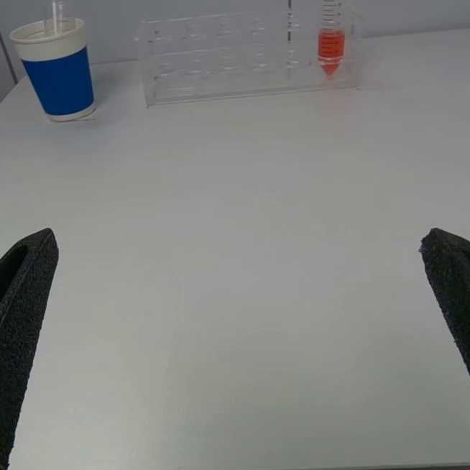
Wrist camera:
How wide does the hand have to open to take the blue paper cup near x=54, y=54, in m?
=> 0.065 meters
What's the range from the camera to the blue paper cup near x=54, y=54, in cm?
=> 47.8 centimeters
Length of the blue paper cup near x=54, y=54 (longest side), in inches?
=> 3.6 inches
